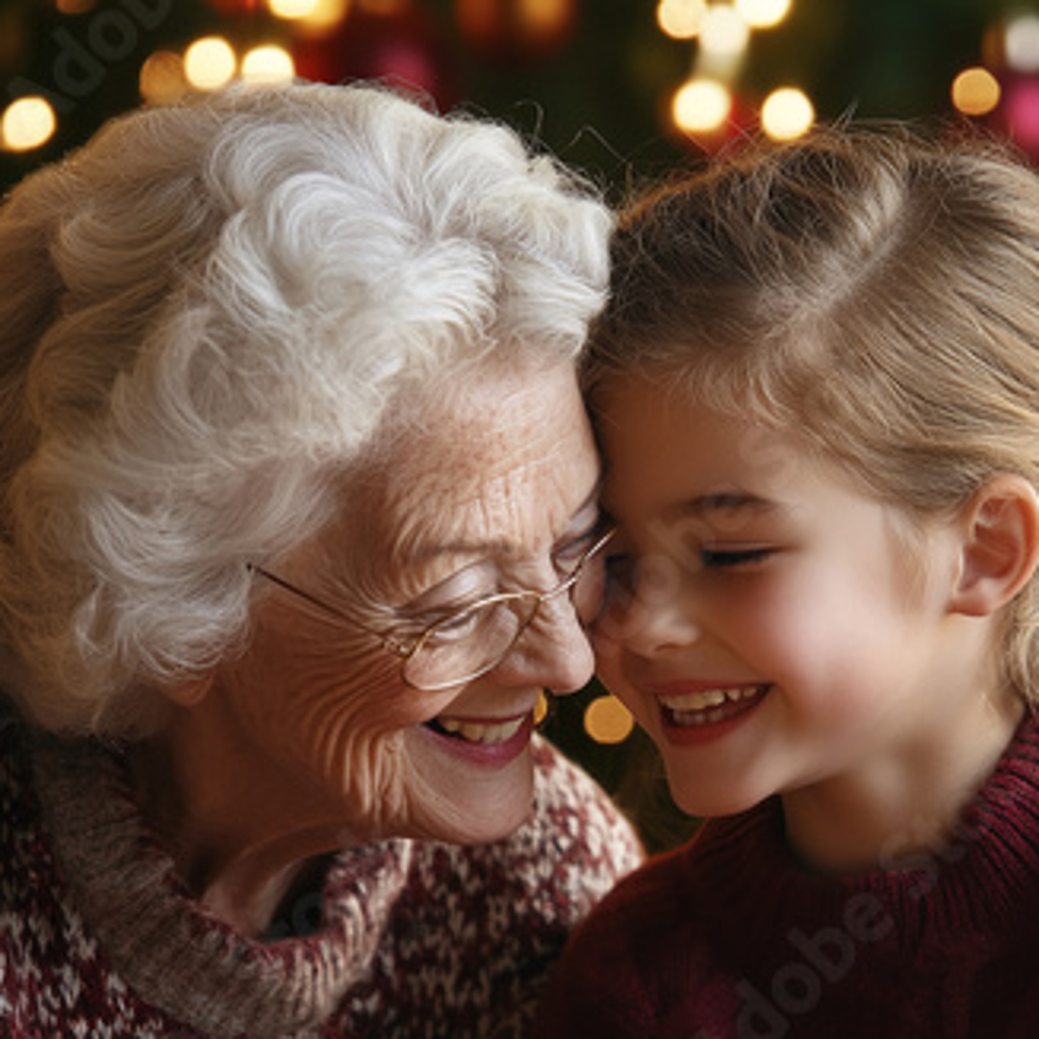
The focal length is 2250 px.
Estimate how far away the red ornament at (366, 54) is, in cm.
288.1
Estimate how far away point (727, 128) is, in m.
2.877
